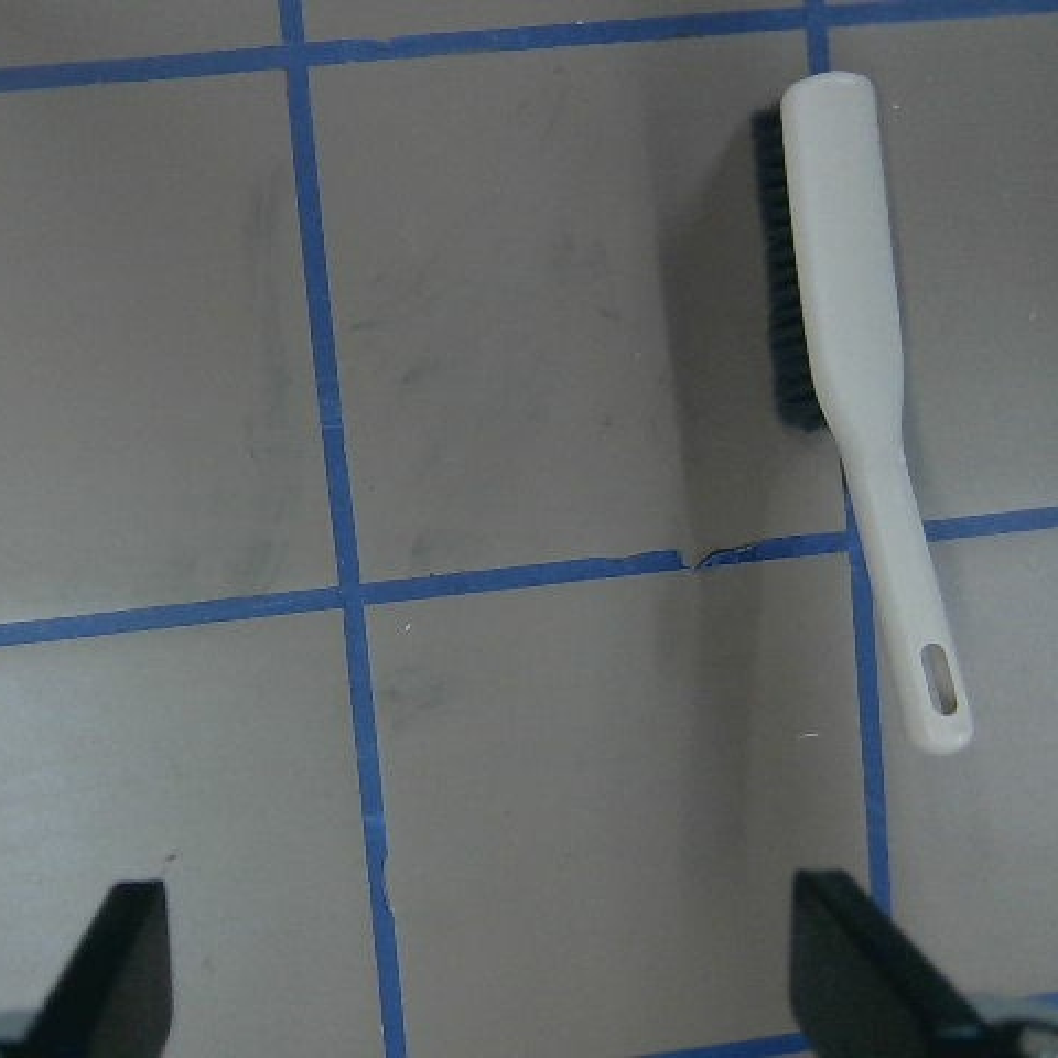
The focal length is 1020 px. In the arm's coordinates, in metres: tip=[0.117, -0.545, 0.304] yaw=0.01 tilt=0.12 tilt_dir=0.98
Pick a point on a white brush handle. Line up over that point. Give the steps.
White brush handle: pixel (827, 109)
Spot straight below the gripper: (385, 658)
Gap right in the image ≈ 0.183 m
Gap up in the image ≈ 0.231 m
Image right, in the arm's axes = (cos(yaw), sin(yaw)) = (cos(0.01), sin(0.01)) = (1.000, 0.010)
Image up, in the arm's axes = (-sin(yaw), cos(yaw)) = (-0.010, 1.000)
Move = gap right * image right + gap up * image up = 0.183 * (1.000, 0.010) + 0.231 * (-0.010, 1.000) = (0.181, 0.233) m
Goal = tip + move = (0.117, -0.545) + (0.181, 0.233) = (0.298, -0.312) m
Length of the move = sqrt(0.181^2 + 0.233^2) = 0.295 m
Lined up to begin with (within 0.02 m)? 0.295 >= 0.02, so no
